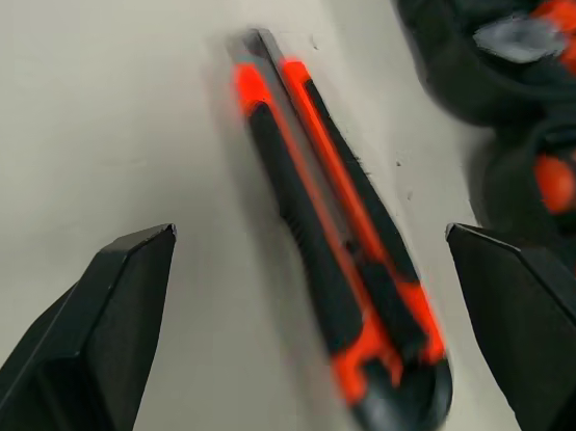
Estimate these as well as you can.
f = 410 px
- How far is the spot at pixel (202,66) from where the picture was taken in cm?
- around 15.2cm
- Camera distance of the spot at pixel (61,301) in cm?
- around 6.6cm
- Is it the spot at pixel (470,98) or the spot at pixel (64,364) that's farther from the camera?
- the spot at pixel (470,98)
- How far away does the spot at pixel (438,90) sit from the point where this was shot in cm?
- around 17.6cm
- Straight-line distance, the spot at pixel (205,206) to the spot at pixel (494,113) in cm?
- around 12.5cm
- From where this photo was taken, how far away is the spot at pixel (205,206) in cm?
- around 13.4cm
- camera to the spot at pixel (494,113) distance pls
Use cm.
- around 17.2cm
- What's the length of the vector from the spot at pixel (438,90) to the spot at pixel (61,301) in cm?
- around 16.4cm
